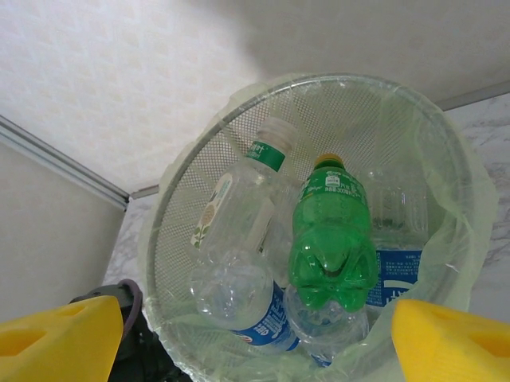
- Quick one: is the yellow cap @ (327, 157) closer to the lens than the green bottle @ (333, 260), or farther?
= farther
- Can you tell if the yellow cap @ (327, 157) is to the left of your hand?
= no
- Assuming the camera doesn't move, which way should the green bottle @ (333, 260) be pushed sideways so it sits in the horizontal centre of the image?
= left
